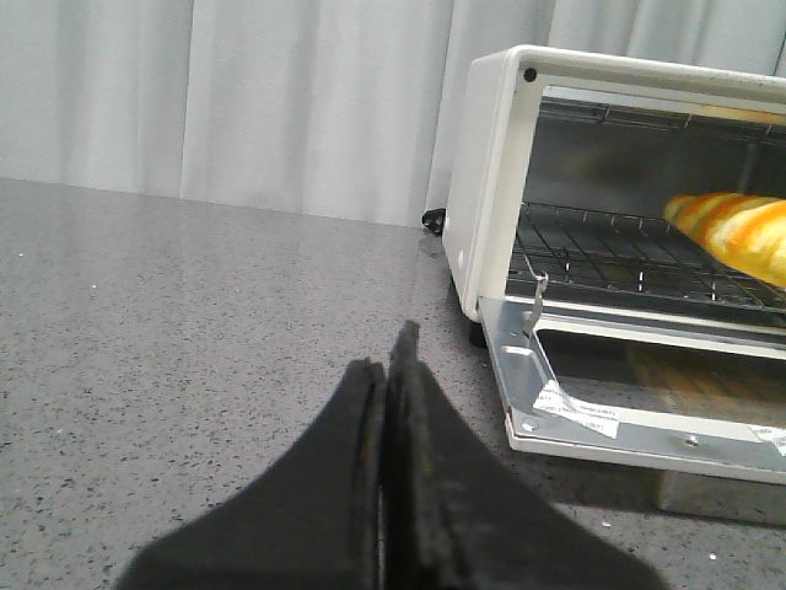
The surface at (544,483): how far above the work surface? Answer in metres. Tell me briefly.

The surface at (544,483) is 0.000 meters above the work surface.

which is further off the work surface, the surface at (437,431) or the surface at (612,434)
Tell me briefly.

The one that's higher is the surface at (437,431).

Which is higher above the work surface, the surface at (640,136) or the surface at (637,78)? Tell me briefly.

Of the surface at (640,136) and the surface at (637,78), the surface at (637,78) is higher.

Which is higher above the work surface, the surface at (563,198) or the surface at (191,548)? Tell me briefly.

Of the surface at (563,198) and the surface at (191,548), the surface at (191,548) is higher.

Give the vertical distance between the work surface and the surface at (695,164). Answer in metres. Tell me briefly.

The surface at (695,164) is 0.134 meters above the work surface.

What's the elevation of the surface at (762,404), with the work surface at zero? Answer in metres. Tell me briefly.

The surface at (762,404) is 0.000 meters above the work surface.

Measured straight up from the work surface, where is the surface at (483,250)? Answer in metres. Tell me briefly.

Relative to the work surface, the height of the surface at (483,250) is 0.075 meters.

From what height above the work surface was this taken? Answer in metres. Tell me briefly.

The lens's height over the work surface is 0.171 meters.

